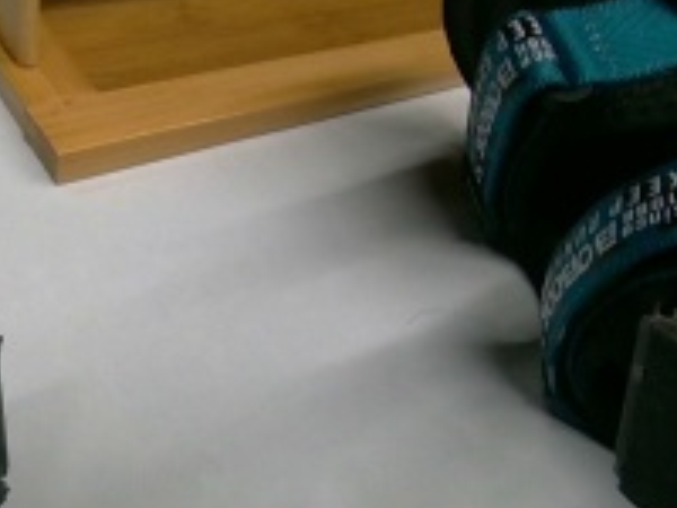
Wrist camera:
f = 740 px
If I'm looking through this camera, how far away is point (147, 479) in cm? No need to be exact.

Approximately 14 cm.

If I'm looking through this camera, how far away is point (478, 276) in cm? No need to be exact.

Approximately 20 cm.

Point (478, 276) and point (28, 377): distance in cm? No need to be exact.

I get 12 cm.

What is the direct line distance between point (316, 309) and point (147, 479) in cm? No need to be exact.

Looks like 6 cm.

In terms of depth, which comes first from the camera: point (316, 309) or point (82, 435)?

It's point (82, 435).

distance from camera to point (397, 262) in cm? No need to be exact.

Point (397, 262) sits about 20 cm away.

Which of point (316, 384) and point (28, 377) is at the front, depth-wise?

Point (28, 377) is nearer.

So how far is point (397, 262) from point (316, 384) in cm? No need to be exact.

5 cm or so.

